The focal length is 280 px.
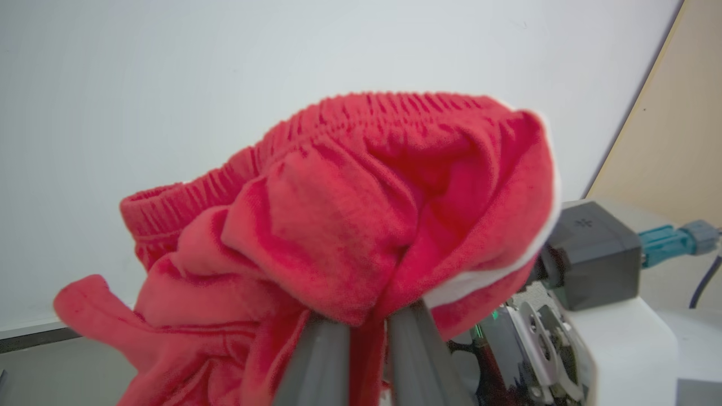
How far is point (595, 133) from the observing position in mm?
921

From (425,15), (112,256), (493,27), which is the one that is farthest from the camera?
(493,27)

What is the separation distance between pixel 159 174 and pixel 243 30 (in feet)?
1.08

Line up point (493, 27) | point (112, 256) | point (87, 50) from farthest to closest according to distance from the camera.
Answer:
1. point (493, 27)
2. point (112, 256)
3. point (87, 50)

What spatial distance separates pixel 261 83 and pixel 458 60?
0.54 meters

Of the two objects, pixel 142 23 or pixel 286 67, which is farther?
pixel 286 67

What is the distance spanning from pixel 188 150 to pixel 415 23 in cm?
59.6

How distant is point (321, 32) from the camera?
0.57 m

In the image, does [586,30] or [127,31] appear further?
[586,30]

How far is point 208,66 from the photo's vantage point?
1.661 feet

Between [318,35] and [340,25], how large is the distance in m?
0.06

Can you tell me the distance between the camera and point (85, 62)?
421 millimetres

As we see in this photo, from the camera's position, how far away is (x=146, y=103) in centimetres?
48.6

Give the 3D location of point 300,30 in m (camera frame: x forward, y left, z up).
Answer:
(0.552, 0.126, 0.378)

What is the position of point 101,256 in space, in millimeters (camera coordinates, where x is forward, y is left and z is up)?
(555, 549, -86)

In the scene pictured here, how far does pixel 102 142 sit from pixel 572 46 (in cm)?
115.5

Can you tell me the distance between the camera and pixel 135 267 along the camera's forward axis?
1.967ft

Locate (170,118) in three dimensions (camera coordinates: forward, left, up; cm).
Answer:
(51.4, 36.7, 18.5)

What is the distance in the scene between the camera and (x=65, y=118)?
1.438ft

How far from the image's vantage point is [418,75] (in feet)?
2.38

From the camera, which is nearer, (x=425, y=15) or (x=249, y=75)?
(x=249, y=75)

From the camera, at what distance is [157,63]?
1.534 feet

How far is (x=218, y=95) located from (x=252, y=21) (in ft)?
0.50
